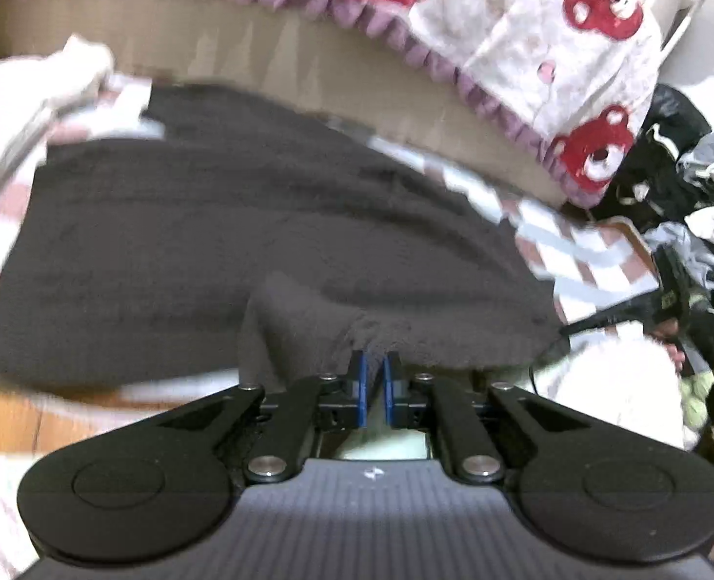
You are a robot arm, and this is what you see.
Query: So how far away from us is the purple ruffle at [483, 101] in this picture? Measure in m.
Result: Around 0.597 metres.
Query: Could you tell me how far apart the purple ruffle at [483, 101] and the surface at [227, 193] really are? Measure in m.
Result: I'd say 0.494 metres.
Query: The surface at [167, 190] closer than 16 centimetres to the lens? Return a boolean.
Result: false
